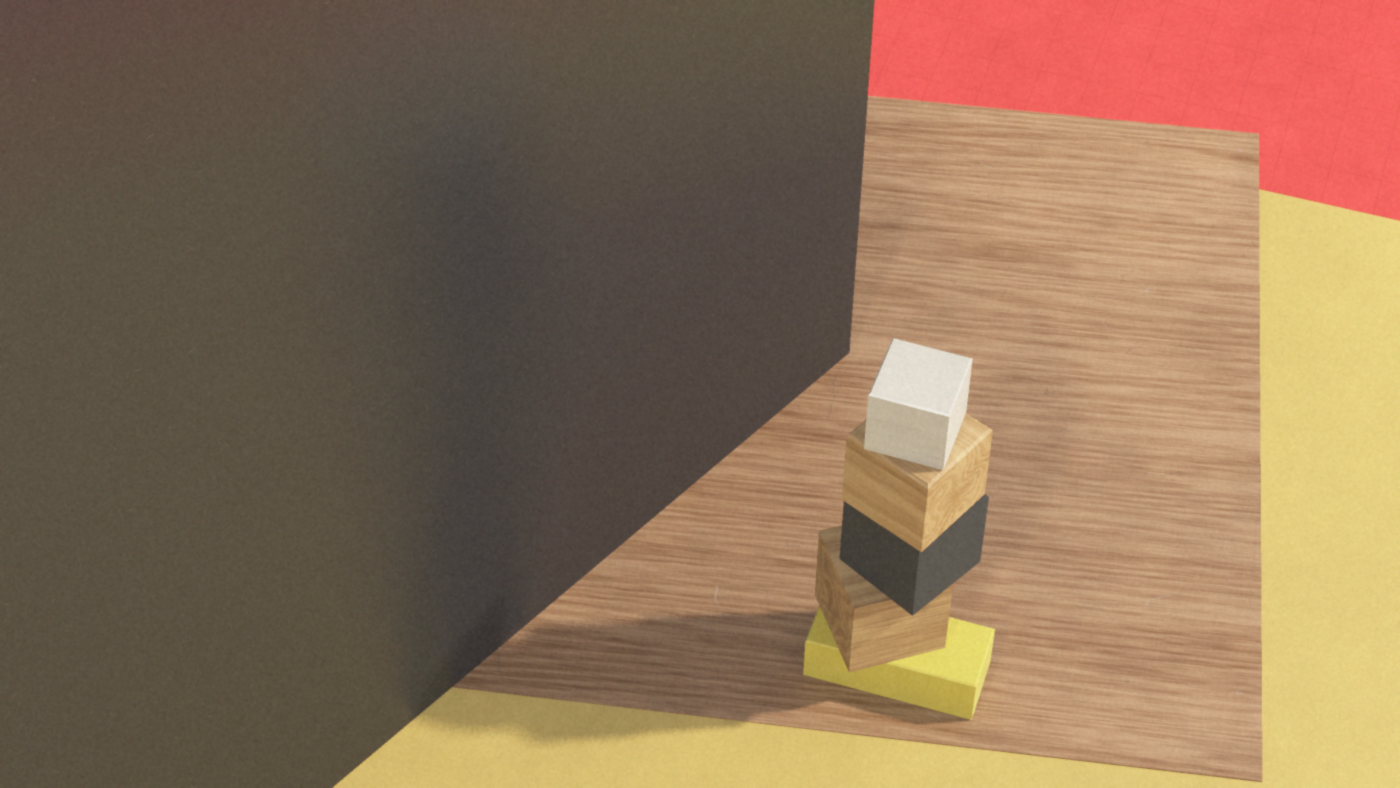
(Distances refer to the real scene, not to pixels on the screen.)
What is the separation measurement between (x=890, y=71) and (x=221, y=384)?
1639 mm

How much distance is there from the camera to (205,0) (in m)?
0.64

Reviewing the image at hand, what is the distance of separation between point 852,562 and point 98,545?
26.3 centimetres

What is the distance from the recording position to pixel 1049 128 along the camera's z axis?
110.4cm

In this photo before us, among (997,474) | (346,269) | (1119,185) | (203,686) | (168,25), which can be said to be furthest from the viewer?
(1119,185)

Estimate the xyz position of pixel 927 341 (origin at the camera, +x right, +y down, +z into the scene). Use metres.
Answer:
(0.086, -0.020, 1.021)

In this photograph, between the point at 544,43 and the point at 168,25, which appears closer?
the point at 168,25

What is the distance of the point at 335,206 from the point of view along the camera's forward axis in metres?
0.72

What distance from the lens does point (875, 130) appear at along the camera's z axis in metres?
1.10

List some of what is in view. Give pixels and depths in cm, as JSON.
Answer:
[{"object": "cube", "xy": [917, 403], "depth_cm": 80.5}]

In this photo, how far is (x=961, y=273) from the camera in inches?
41.18

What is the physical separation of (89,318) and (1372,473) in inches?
19.92

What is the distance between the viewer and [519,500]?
0.88 meters

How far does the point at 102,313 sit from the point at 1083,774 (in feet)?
1.25

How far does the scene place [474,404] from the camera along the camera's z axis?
2.715 ft

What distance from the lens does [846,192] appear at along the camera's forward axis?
94.7 cm

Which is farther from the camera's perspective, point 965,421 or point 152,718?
point 965,421

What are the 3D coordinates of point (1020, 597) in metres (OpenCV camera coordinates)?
(0.112, 0.071, 0.938)
